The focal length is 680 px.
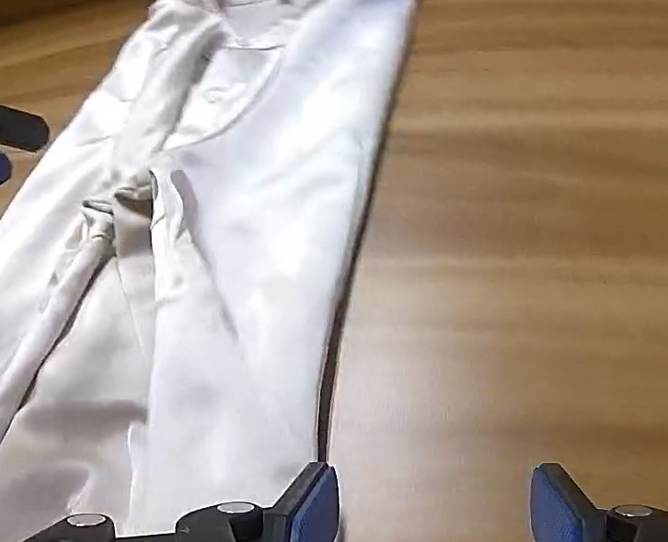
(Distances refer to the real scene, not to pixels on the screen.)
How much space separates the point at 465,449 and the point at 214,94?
0.311 m

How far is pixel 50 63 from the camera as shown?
0.610m

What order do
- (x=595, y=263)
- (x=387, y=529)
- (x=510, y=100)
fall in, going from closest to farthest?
(x=387, y=529) → (x=595, y=263) → (x=510, y=100)

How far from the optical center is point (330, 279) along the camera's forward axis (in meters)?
0.335

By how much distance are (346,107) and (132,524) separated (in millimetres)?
271

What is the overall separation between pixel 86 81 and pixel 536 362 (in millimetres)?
458

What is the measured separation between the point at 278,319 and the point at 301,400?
46 mm

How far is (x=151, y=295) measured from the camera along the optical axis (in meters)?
0.358

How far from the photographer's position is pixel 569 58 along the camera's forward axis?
1.397 ft

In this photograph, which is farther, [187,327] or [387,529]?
[187,327]

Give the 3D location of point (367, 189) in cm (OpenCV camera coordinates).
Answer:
(1.8, -4.5, 38.1)

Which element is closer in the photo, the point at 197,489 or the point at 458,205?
the point at 197,489

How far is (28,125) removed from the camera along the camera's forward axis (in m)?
0.311

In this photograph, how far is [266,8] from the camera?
546 mm

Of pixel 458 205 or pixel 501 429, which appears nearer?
pixel 501 429

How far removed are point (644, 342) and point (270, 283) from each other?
0.181m

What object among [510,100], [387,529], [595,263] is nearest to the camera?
[387,529]

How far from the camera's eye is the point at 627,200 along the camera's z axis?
333mm

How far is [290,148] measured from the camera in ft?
1.345

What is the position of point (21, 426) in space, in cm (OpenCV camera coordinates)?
(-16.3, 7.6, 32.2)

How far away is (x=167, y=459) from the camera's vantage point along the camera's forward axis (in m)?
0.292

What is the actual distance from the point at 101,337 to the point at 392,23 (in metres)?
0.298

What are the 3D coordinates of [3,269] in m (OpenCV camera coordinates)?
(-0.213, -0.004, 0.405)
